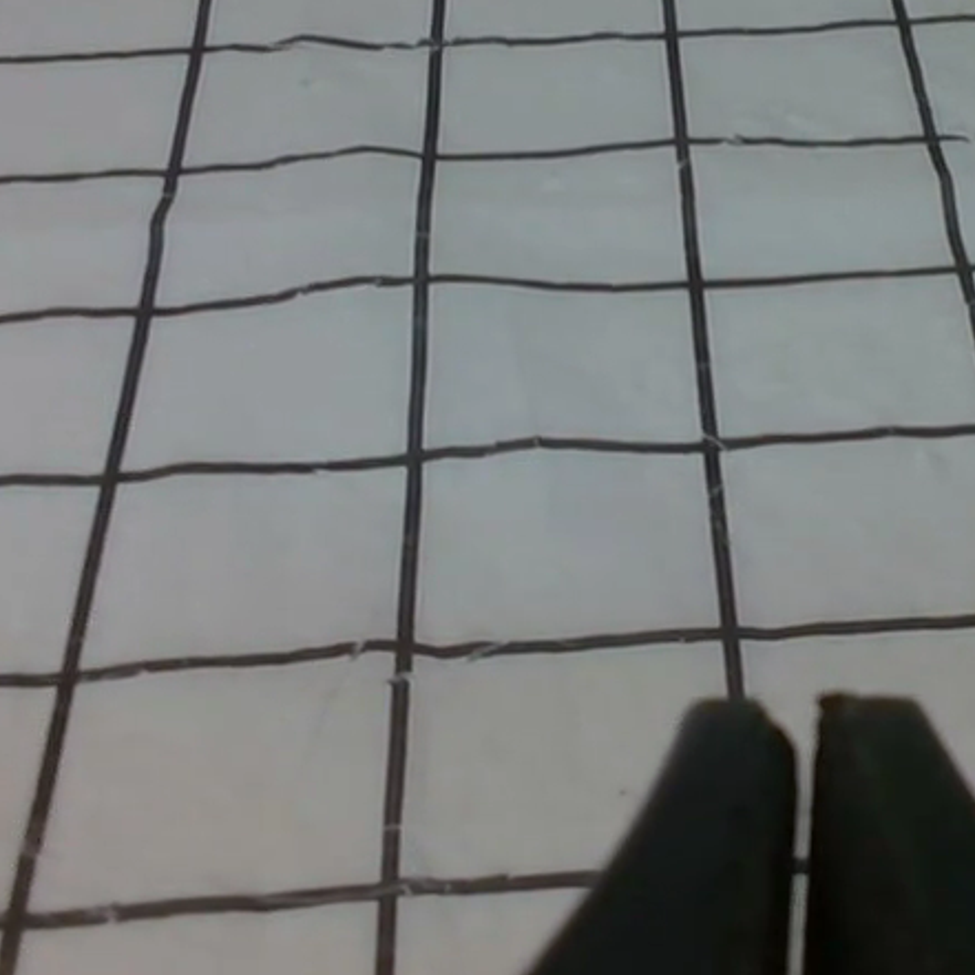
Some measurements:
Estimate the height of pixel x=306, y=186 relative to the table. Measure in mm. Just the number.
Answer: 0
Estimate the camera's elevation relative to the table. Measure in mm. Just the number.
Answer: 226
